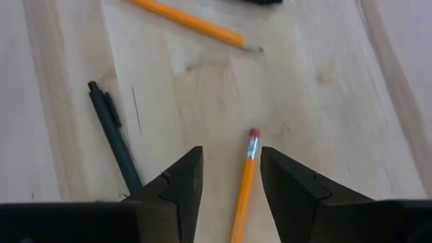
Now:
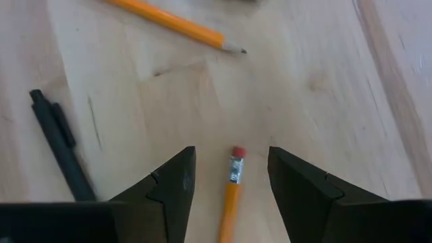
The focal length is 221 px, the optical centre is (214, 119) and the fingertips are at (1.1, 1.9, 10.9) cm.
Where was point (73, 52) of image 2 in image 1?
[122, 51]
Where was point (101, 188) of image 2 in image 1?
[140, 162]
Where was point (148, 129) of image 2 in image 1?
[180, 115]
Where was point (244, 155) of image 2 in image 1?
[259, 135]
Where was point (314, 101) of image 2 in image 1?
[322, 92]
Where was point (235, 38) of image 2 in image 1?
[254, 39]
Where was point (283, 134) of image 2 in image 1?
[294, 121]
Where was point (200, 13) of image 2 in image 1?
[224, 18]
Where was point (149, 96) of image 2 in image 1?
[182, 87]
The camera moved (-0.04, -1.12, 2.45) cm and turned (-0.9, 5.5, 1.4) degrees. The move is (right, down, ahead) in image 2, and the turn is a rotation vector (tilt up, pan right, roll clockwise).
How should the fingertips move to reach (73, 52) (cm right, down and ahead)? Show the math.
Same point in image 1: (122, 51)
Lens distortion: small
Without the rotation = (122, 51) rotated by (0.9, -5.5, -1.4) degrees = (94, 47)
Shift in x = 94 − 73 = 21 px
Pixels from centre = 94 − 214 = -120 px
Depth = (focal length × move right − pixels from centre × move ahead) ÷ shift = (221 × (-0.04) − (-120) × 2.45) ÷ 21 = (-8.84 − (-294)) ÷ 21 = 285.16 ÷ 21 = 13.6 cm
Right of the camera = (x − centre x) × depth ÷ focal length = (73 − 214) × 13.6 ÷ 221 = -8.7 cm
Down from the camera = (y − centre y) × depth ÷ focal length = (52 − 119) × 13.6 ÷ 221 = -4.1 cm
From the fingertips = (right, down, depth) − fingertips = (-8.7, -4.1, 13.6) − (1.1, 1.9, 10.9) = (-9.8, -6.0, 2.7) cm
Would closing now pinch that exact spot? no
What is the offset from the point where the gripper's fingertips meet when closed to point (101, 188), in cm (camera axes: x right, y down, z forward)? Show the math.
Same point in image 1: (140, 162)
Lens distortion: small
Without the rotation = (140, 162) rotated by (0.9, -5.5, -1.4) degrees = (117, 162)
Shift in y = 162 − 188 = -26 px
Pixels from centre = 162 − 119 = 43 px
Depth = (focal length × move down − pixels from centre × move ahead) ÷ shift = (221 × (-1.12) − 43 × 2.45) ÷ (-26) = (-247.52 − 105.35) ÷ (-26) = -352.87 ÷ (-26) = 13.6 cm
Right of the camera ≈ -7.1 cm
Down from the camera ≈ 4.3 cm
From the fingertips = (right, down, depth) − fingertips = (-7.1, 4.3, 13.6) − (1.1, 1.9, 10.9) = (-8.2, 2.4, 2.7) cm
Would closing now pinch that exact spot? no
